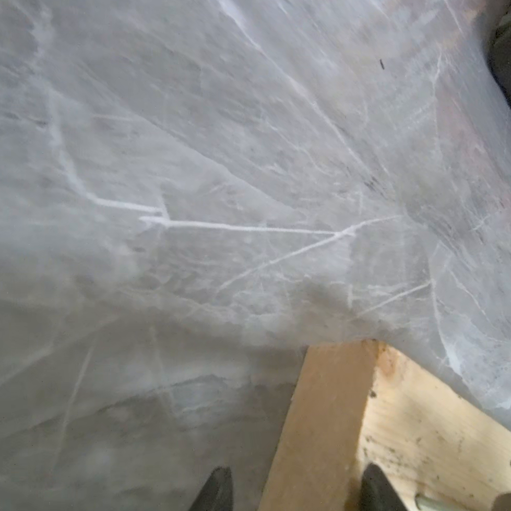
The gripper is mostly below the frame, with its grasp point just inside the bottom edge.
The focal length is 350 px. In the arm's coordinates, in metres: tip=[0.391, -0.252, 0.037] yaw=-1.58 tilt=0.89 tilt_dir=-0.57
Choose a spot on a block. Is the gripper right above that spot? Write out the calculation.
Block: pixel (313, 468)
Going straight down, the gripper lands at: (242, 467)
Error right in the image ≈ 0.012 m
Error up in the image ≈ 0.002 m
Image right, in the arm's axes = (cos(yaw), sin(yaw)) = (cos(-1.58), sin(-1.58)) = (-0.009, -1.000)
Image up, in the arm's axes = (-sin(yaw), cos(yaw)) = (1.000, -0.009)
Move = error right × image right + error up × image up = 0.012 × (-0.009, -1.000) + 0.002 × (1.000, -0.009) = (0.002, -0.012) m
New position = tip + move = (0.391, -0.252) + (0.002, -0.012) = (0.393, -0.264) m
Length of the move = √(0.002² + (-0.012)²) = 0.012 m
Lined up (within 0.02 m)? 0.012 < 0.02, so yes
